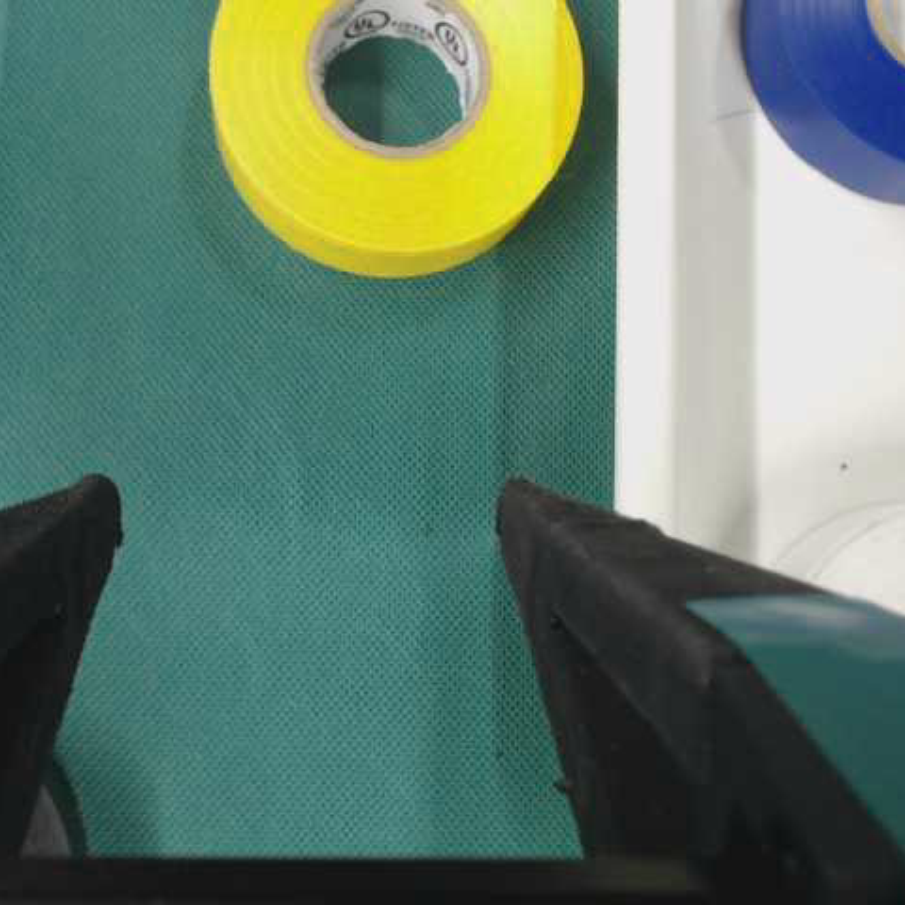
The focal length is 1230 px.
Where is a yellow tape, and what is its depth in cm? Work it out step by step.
Position in the image: (368, 208)
Edges: (219, 138), (572, 138)
Size in pixels = 572 - 219 = 353 px
Physical size ≈ 6.9 cm
Depth = focal length × physical size / size in pixels = 1230 × 6.9 / 353 = 24.0 cm
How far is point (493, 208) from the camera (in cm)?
24.0
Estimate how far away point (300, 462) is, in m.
0.251
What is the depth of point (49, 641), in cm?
13.6
